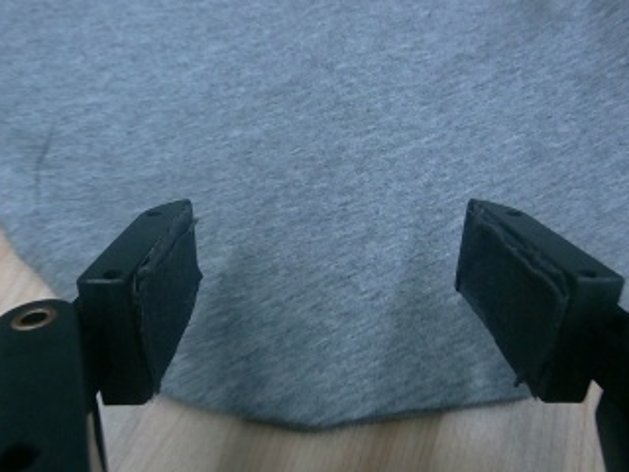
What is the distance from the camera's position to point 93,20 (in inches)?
6.69

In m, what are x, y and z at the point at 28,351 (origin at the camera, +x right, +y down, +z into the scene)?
(-0.041, 0.016, 0.059)

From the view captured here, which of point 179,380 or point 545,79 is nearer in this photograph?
point 179,380

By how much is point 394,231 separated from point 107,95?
0.373 feet

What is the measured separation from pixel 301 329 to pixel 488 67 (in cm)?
12.4

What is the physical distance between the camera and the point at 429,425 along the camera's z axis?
0.360 feet

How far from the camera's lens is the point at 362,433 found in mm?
108

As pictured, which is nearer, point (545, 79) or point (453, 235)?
point (453, 235)

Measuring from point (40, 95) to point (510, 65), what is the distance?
0.18 m

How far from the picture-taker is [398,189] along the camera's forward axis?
14.0 cm

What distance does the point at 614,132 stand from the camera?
0.501ft

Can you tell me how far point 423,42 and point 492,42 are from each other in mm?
28

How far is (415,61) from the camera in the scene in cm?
16.5

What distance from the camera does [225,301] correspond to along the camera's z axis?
0.12 meters

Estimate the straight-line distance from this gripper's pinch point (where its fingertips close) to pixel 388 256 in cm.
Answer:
2.4

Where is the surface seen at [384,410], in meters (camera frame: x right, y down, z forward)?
(0.018, 0.045, 0.110)

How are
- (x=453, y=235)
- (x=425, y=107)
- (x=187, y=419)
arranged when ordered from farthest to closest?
1. (x=425, y=107)
2. (x=453, y=235)
3. (x=187, y=419)

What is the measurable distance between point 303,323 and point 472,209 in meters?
0.05

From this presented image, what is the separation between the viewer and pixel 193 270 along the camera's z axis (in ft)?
0.32

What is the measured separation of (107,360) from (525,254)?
77mm

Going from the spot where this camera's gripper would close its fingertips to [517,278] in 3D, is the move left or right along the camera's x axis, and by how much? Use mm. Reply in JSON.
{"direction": "right", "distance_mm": 32}

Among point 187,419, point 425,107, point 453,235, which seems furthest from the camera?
point 425,107

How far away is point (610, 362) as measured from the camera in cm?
6.9

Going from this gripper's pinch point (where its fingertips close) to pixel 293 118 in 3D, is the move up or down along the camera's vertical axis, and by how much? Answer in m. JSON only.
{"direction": "up", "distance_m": 0.043}

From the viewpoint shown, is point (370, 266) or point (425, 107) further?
point (425, 107)

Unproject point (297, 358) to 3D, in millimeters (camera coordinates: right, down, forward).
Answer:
(-5, 33, 115)

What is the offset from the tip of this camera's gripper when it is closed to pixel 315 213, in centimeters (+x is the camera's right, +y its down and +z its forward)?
(-0.5, -0.9, 2.2)
